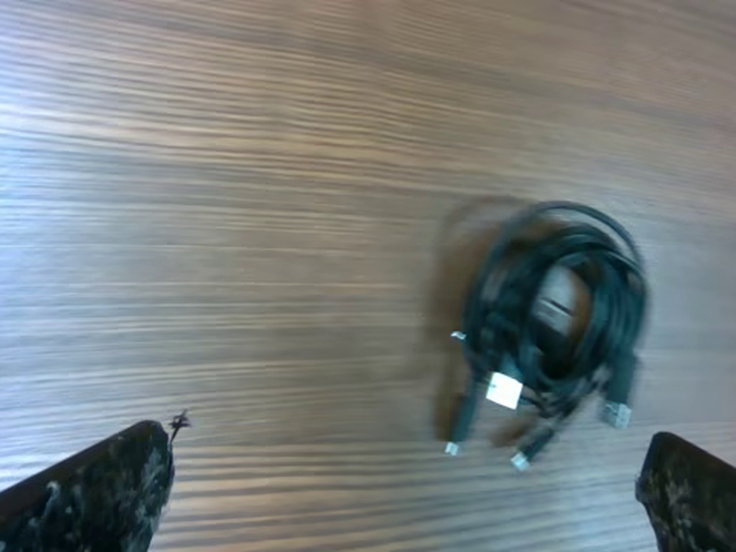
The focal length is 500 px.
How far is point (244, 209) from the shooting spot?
8.46 inches

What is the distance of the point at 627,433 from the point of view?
27.8cm

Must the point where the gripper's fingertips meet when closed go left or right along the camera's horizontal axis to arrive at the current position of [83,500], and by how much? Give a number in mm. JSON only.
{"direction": "left", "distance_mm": 49}

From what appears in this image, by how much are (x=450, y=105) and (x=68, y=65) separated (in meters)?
0.155

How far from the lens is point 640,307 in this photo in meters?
0.254

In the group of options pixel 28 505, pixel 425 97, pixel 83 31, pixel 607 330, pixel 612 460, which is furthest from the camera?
pixel 612 460

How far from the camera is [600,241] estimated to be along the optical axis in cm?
24.5

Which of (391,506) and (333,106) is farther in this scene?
(391,506)

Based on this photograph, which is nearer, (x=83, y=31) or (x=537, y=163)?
(x=83, y=31)

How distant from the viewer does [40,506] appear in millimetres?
67

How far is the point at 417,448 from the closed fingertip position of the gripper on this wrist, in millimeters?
160

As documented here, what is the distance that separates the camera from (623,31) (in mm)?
253

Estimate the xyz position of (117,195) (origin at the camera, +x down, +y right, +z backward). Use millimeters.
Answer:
(-31, -97, -203)

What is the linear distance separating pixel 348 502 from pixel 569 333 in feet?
0.469

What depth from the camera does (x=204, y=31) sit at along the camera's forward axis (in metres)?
0.205

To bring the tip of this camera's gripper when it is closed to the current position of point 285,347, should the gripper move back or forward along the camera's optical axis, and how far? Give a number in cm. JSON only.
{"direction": "forward", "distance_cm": 13.0}

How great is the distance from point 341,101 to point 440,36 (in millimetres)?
58

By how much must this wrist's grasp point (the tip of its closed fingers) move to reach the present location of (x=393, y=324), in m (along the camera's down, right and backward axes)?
(-0.011, 0.005, -0.141)

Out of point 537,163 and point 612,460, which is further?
point 612,460

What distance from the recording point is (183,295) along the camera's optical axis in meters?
0.212

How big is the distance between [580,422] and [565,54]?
0.650ft

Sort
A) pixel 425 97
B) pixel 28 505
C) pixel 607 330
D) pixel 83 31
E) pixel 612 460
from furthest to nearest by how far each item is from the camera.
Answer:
1. pixel 612 460
2. pixel 607 330
3. pixel 425 97
4. pixel 83 31
5. pixel 28 505

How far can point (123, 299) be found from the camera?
20.7 centimetres

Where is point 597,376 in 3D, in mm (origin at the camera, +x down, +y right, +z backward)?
(54, 123, -256)

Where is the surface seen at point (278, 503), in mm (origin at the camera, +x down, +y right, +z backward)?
(104, -40, -230)

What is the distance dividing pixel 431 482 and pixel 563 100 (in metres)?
0.206

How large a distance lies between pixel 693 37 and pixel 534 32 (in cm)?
10.6
